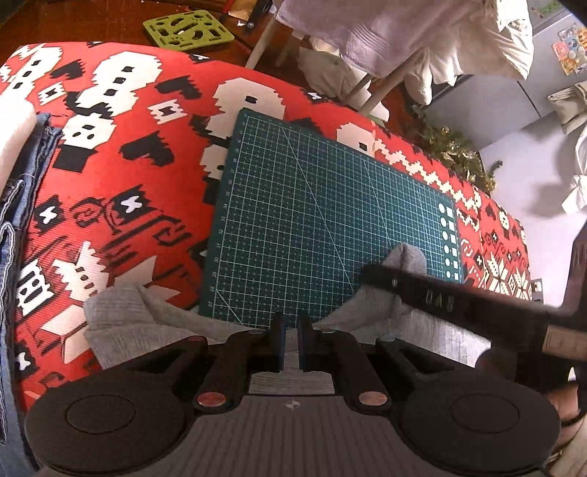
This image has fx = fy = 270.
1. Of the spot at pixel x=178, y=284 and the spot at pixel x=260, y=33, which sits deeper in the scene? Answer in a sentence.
When the spot at pixel x=178, y=284 and the spot at pixel x=260, y=33 are compared by camera distance, the farther is the spot at pixel x=260, y=33.
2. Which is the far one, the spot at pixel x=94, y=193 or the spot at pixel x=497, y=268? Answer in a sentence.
For the spot at pixel x=94, y=193 versus the spot at pixel x=497, y=268, the deeper object is the spot at pixel x=497, y=268.
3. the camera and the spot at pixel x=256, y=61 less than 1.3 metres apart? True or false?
True
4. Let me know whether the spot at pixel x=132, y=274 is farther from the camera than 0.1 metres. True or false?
True
